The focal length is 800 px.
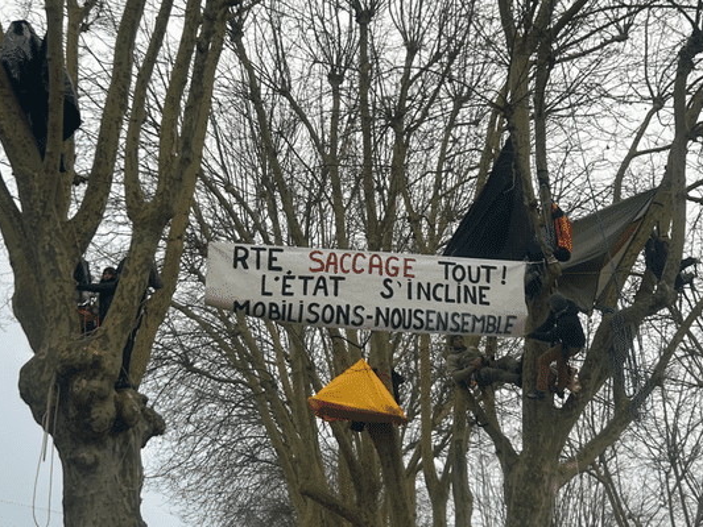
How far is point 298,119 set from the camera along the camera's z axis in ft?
35.0

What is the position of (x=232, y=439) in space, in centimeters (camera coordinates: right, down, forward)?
(-218, 323, 1466)

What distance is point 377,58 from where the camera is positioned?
340 inches

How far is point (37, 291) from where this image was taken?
5.17 meters

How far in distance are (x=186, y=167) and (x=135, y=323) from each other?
111 cm

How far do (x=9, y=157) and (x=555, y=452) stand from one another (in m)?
4.25

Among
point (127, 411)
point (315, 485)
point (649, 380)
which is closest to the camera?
point (127, 411)

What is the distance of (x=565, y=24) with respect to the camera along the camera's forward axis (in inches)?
248

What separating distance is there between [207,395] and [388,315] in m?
7.27

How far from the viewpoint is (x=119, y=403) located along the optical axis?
4.97 m

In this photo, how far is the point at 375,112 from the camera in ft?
29.2

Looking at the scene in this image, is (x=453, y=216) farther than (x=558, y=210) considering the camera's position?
Yes

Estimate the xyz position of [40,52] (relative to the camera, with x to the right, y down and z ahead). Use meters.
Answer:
(-2.08, -1.42, 5.34)

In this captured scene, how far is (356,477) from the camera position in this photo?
831 cm

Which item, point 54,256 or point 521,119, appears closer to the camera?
point 54,256

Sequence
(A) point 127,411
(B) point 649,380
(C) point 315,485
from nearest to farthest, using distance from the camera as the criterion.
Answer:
(A) point 127,411, (B) point 649,380, (C) point 315,485

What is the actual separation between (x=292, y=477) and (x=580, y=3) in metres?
7.05

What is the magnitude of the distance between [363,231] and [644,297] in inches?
228

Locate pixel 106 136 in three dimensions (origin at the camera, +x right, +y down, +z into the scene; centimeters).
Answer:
(-171, -89, 557)

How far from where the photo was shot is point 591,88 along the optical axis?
7.18 m

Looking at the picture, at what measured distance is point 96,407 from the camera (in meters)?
4.79

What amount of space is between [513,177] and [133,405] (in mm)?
3651
